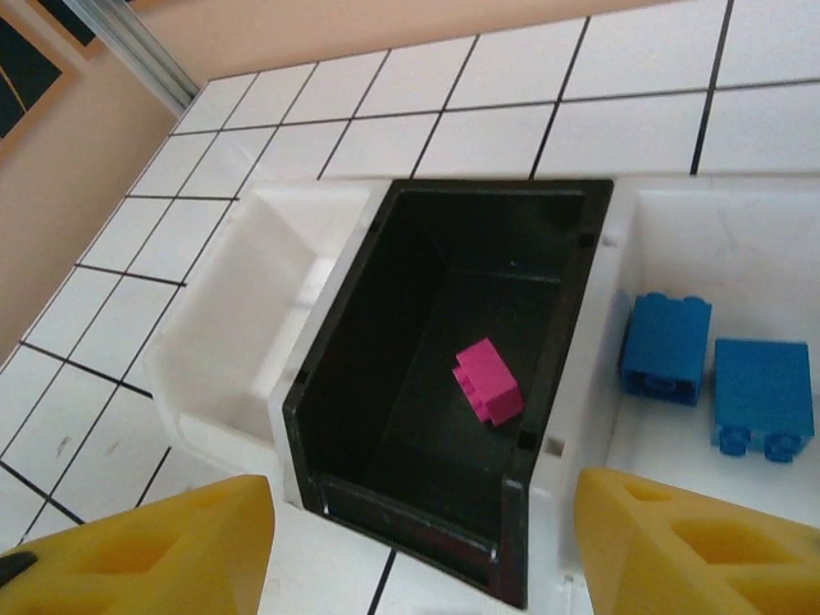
### Which side edge of the image does the blue brick at (764,413) fail to be nearer to than the magenta brick at (482,374), left or right?
left

### Which side, right or left, should the arm veer to deliberately nudge the blue brick at (764,413)?
right

### Placing ten identical items end to end, which would make the shorter row: ten of the blue brick at (764,413) or the black bin at (463,263)?
the blue brick

